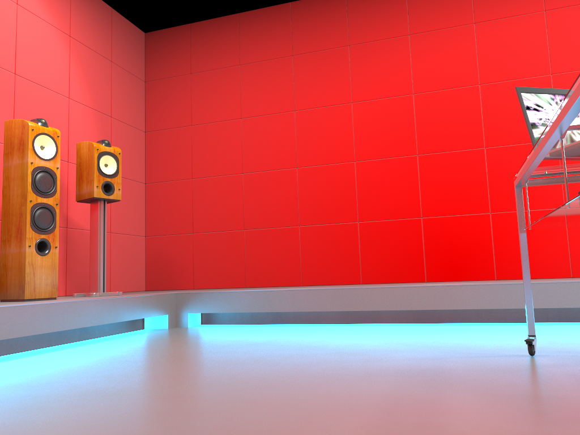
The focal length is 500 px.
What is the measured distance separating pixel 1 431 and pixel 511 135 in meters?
3.67

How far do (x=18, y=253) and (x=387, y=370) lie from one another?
2125 mm

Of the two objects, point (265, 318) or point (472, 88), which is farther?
point (472, 88)

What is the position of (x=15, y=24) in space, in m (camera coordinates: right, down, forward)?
(-1.86, -1.31, 3.41)

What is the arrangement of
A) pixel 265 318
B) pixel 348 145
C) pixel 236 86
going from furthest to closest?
pixel 236 86
pixel 348 145
pixel 265 318

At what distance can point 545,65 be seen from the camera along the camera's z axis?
3.75m

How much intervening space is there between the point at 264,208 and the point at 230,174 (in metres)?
0.45

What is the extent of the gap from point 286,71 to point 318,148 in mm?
767

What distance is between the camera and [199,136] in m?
4.60

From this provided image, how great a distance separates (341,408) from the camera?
4.11ft

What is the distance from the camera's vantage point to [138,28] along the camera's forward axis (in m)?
4.83

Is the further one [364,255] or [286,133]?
[286,133]

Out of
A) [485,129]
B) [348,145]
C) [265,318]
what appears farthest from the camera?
[348,145]

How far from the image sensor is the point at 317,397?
1374 mm

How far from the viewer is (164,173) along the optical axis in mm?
4682

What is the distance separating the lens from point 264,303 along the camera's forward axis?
340 cm

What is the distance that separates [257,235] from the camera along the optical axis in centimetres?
433

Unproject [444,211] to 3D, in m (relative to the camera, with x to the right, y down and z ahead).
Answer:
(1.19, -0.05, 3.86)

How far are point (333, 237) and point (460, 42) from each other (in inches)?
72.6

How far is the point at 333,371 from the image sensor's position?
1739 mm

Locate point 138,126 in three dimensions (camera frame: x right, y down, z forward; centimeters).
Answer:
(-142, -85, 469)

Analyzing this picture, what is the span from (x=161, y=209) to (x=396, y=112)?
7.43 feet
